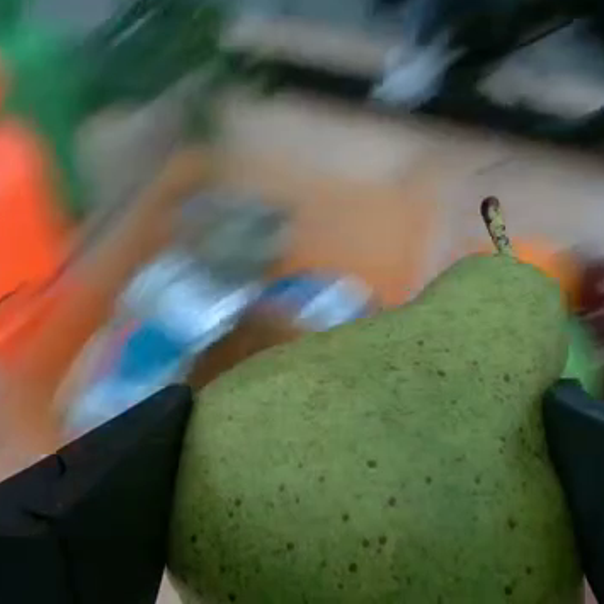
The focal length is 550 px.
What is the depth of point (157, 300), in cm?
33.8
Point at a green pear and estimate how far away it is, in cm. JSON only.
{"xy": [371, 492], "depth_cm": 7.7}
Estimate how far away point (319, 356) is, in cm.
9.6
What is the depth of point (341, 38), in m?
0.667
